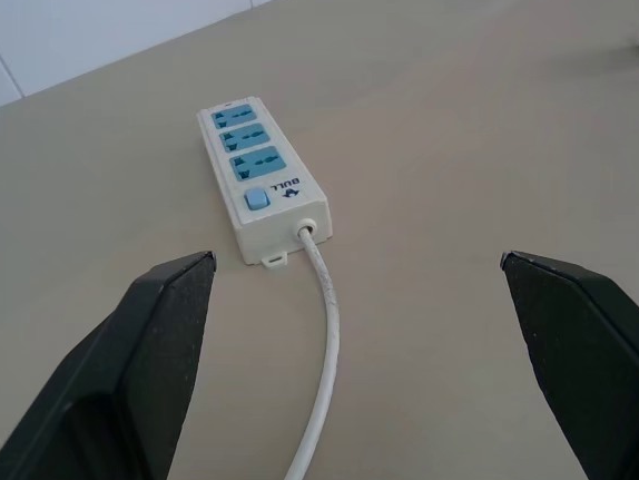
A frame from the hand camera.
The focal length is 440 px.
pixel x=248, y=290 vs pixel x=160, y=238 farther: pixel x=160, y=238
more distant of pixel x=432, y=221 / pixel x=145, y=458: pixel x=432, y=221
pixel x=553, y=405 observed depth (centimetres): 8.3
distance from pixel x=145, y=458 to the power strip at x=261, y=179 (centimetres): 21.7
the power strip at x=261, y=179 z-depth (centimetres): 27.0
